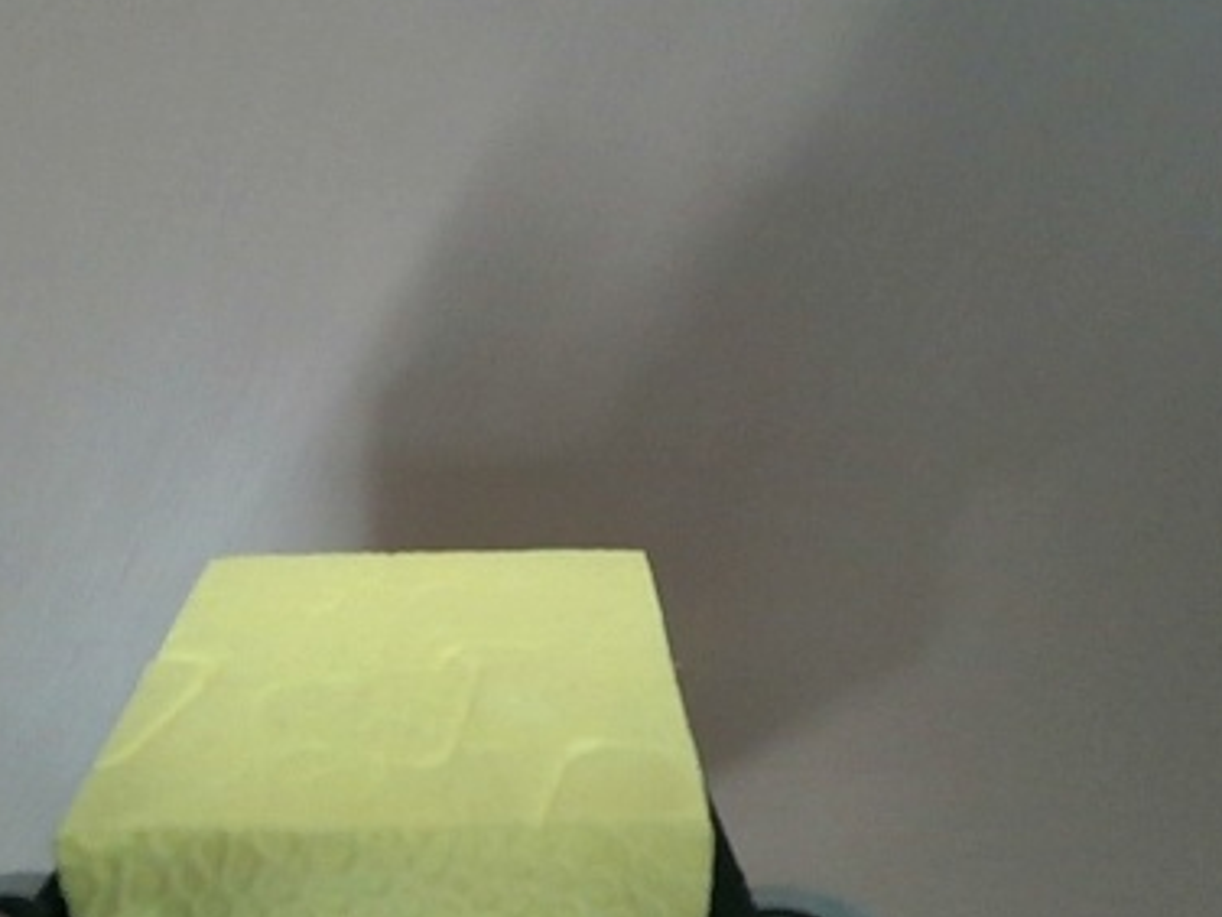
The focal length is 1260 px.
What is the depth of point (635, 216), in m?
0.20
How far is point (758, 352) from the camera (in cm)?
19.9
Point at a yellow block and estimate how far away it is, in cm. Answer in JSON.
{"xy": [391, 827], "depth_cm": 11.1}
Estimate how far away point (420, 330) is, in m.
0.20
